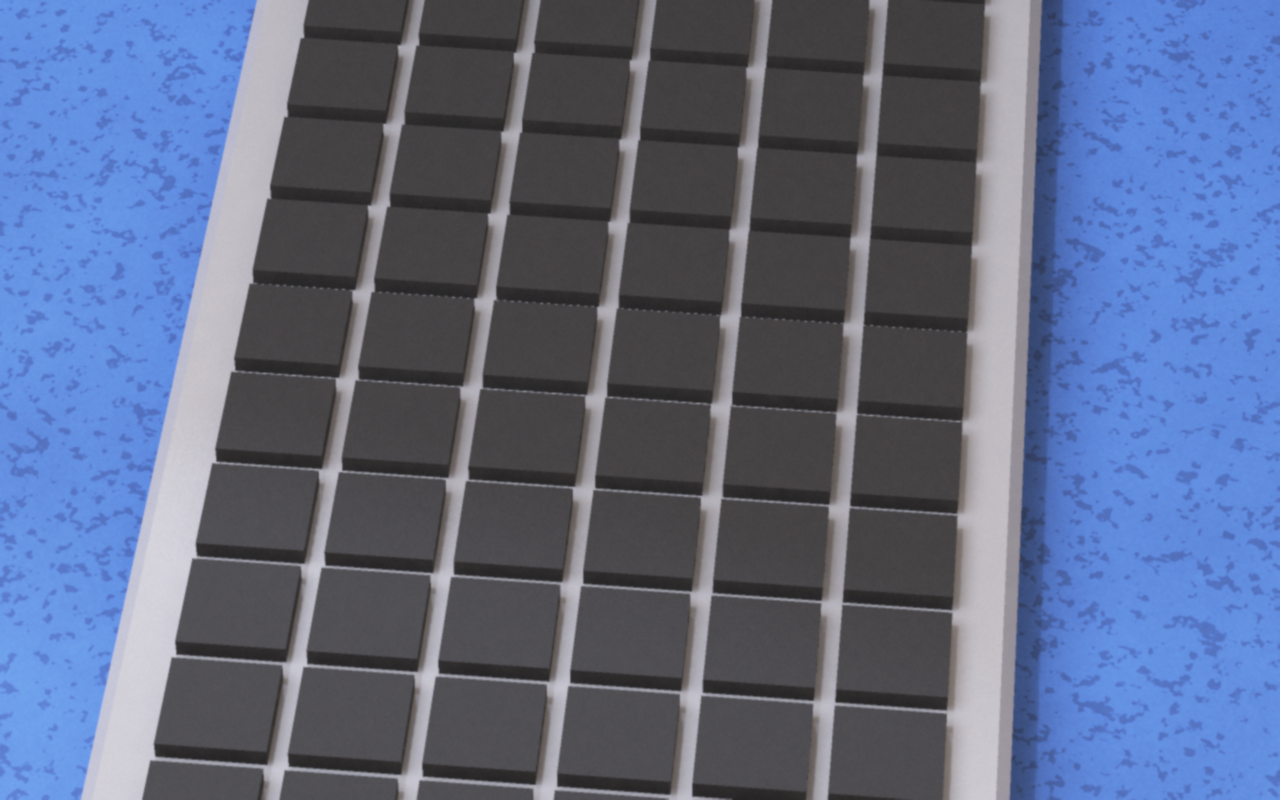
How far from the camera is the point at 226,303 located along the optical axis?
703mm

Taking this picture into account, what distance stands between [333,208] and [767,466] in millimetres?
87

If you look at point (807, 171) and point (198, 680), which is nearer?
point (198, 680)

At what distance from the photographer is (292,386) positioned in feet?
2.252

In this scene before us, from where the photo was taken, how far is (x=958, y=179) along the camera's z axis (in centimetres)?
71.9

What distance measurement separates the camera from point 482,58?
73.8cm

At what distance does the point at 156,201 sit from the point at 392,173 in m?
0.042

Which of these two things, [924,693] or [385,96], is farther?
[385,96]

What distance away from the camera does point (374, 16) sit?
74.5 cm

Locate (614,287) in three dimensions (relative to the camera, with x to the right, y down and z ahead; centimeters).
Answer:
(-0.4, -1.8, 70.6)

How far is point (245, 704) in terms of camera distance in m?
0.643

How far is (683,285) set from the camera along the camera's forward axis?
702 mm

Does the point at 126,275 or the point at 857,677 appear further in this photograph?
the point at 126,275

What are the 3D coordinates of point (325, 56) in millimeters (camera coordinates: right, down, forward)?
(-51, -56, 738)

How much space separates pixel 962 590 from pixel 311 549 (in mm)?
96

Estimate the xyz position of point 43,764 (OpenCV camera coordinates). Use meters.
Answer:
(-0.086, 0.053, 0.657)

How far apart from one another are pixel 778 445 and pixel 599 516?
30 mm

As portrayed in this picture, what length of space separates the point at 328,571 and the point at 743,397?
0.071 meters

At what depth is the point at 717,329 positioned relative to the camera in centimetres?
69.6

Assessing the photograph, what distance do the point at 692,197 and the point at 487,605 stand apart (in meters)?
0.091

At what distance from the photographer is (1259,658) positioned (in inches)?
26.50
